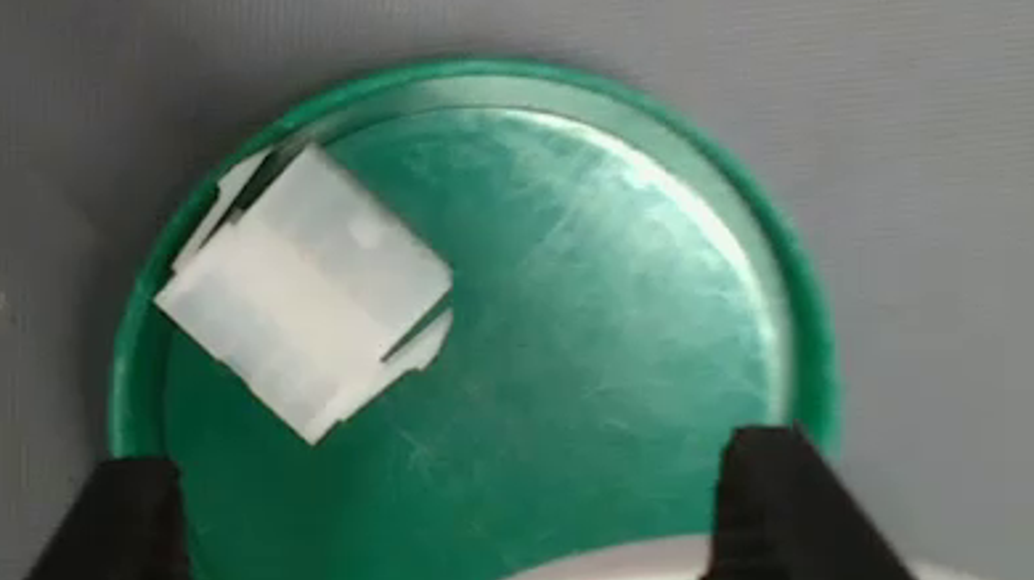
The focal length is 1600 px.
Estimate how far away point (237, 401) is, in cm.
20.2
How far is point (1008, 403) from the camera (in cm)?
20.5
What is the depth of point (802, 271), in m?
0.20
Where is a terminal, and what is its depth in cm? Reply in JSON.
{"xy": [311, 287], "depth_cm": 19.6}
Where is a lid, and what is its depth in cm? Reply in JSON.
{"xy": [634, 282], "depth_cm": 19.9}
